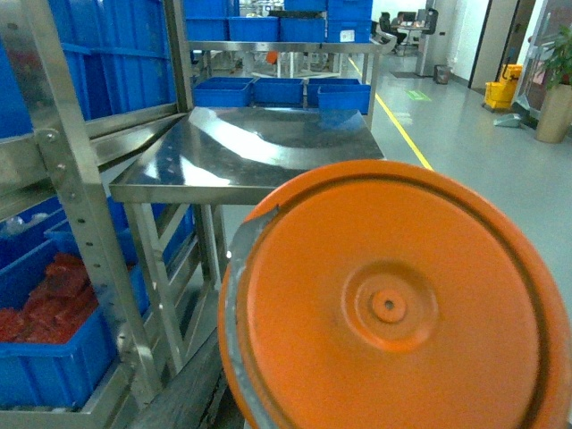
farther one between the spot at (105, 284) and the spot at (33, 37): the spot at (105, 284)
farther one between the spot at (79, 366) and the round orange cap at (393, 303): the spot at (79, 366)
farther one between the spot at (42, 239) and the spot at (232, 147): the spot at (42, 239)
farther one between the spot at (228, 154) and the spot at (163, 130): the spot at (163, 130)
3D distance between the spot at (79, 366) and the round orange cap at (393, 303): 826mm
